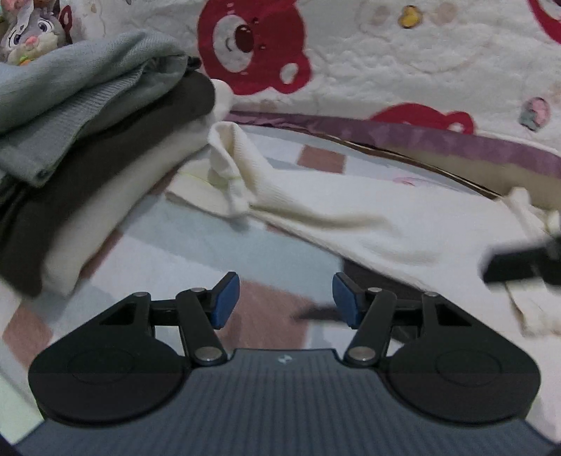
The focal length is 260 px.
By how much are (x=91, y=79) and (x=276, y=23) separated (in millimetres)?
325

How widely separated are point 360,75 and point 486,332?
1.367 ft

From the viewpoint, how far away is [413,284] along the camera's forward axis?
9.74 inches

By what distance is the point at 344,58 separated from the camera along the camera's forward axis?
362 mm

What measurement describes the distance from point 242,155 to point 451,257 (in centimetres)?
28.2

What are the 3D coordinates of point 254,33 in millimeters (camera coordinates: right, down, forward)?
(-50, -321, 373)

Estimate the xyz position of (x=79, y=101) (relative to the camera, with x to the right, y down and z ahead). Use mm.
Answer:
(-175, -99, 157)

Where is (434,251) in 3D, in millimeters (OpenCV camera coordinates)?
(187, 43, 282)

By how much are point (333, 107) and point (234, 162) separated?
0.237 meters

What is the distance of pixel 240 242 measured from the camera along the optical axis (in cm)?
26.8

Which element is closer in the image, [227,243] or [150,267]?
[150,267]

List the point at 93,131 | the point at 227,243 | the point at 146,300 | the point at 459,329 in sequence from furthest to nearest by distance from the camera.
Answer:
the point at 227,243 > the point at 93,131 > the point at 146,300 > the point at 459,329

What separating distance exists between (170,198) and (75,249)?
13.6cm

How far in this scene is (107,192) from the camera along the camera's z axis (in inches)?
8.60

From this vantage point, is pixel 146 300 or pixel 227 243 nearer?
pixel 146 300

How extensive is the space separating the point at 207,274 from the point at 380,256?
7.17 inches

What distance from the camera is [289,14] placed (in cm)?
33.6

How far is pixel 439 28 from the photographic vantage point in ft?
0.892

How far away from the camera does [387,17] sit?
29.3 cm

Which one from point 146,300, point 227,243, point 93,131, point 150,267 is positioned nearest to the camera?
point 146,300

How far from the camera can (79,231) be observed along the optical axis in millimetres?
192

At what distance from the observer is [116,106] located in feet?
0.634
